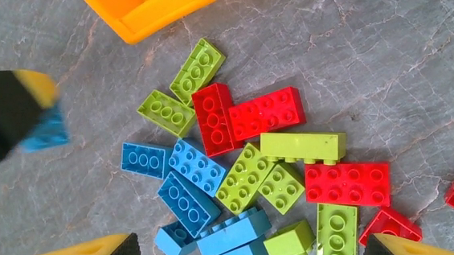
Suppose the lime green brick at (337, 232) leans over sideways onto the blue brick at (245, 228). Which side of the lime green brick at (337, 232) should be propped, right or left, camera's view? Left.
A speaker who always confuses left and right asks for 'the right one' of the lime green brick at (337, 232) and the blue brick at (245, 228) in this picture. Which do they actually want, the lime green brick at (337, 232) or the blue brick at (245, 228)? The blue brick.
